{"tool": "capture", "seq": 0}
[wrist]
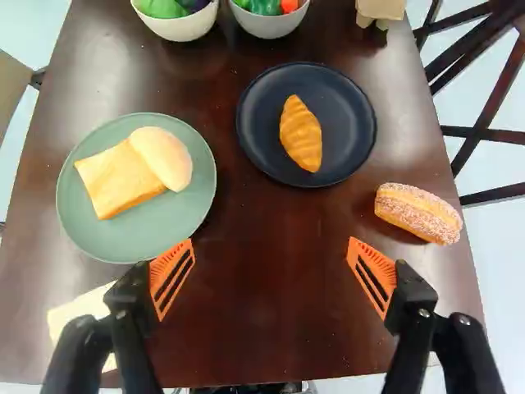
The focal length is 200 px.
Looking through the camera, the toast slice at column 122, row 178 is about 31.4 cm away.
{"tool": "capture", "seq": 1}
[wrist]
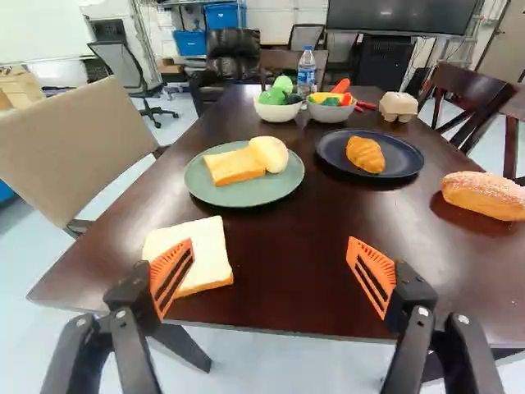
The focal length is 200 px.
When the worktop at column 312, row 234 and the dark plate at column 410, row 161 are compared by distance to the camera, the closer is the worktop.
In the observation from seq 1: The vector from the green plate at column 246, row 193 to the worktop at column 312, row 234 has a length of 15.0 cm.
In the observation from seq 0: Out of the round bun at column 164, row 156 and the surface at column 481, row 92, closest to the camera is the round bun at column 164, row 156.
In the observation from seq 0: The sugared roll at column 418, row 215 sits 28.6 cm from the camera.
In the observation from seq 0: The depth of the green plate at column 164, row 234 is 31.4 cm.
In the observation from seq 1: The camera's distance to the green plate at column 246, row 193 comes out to 38.2 cm.
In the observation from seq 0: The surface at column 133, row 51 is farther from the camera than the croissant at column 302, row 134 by 7.4 cm.
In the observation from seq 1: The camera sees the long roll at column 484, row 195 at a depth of 32.5 cm.
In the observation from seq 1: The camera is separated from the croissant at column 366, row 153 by 44.0 cm.
